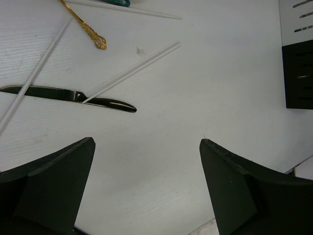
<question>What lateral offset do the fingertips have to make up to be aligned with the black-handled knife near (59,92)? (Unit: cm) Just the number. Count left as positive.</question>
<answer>15</answer>
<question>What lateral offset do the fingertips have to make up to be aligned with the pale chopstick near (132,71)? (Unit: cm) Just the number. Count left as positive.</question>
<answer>4</answer>
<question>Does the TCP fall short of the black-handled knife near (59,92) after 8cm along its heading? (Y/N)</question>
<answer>Y</answer>
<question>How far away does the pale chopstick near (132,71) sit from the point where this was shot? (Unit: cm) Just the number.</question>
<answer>36</answer>
